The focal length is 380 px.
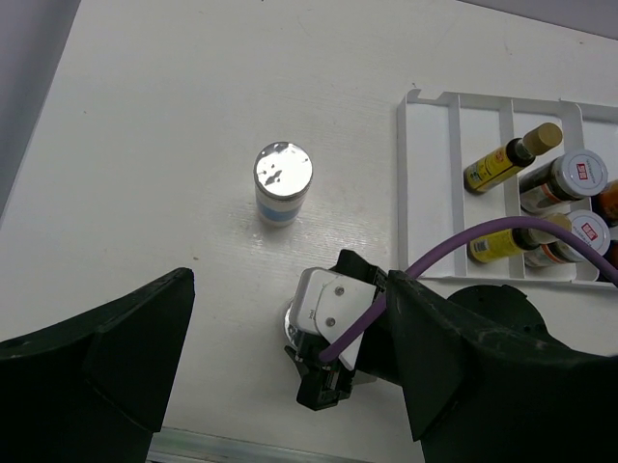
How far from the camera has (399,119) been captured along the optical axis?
0.55 metres

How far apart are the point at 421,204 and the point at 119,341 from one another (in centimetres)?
49.7

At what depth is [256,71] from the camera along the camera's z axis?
1.806ft

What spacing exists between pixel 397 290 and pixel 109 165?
1.603 feet

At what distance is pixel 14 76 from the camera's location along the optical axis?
0.51m

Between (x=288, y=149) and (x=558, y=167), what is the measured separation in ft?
1.12

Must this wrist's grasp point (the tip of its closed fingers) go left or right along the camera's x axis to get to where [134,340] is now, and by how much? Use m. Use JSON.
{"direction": "left", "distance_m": 0.039}

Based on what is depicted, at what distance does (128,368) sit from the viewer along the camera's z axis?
0.10 metres

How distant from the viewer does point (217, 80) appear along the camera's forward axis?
543mm

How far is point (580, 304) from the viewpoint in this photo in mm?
532

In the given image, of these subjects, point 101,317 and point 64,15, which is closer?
point 101,317

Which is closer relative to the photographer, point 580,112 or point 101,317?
point 101,317

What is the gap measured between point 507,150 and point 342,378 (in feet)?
1.11

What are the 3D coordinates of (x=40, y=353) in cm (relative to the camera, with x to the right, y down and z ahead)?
(-4.6, 2.1, 6.6)

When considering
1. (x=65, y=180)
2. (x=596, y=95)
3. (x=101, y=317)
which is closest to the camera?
(x=101, y=317)

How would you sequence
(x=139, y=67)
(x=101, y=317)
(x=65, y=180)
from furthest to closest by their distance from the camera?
1. (x=139, y=67)
2. (x=65, y=180)
3. (x=101, y=317)

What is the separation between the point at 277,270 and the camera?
0.50 m

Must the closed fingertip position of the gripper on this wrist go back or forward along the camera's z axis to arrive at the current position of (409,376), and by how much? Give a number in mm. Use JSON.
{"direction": "back", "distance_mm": 35}

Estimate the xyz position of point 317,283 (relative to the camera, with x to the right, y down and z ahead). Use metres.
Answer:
(0.010, 0.030, 0.240)

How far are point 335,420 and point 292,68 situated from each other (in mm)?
490

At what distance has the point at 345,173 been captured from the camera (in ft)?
1.75

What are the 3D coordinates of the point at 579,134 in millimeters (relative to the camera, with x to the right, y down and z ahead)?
(404, -147, 545)

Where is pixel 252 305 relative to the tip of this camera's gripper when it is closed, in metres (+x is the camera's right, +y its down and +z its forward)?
(-0.058, 0.074, 0.341)

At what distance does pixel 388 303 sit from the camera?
14.4 cm

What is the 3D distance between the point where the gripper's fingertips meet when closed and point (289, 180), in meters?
0.23

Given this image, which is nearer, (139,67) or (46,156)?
(46,156)

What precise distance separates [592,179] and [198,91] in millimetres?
527
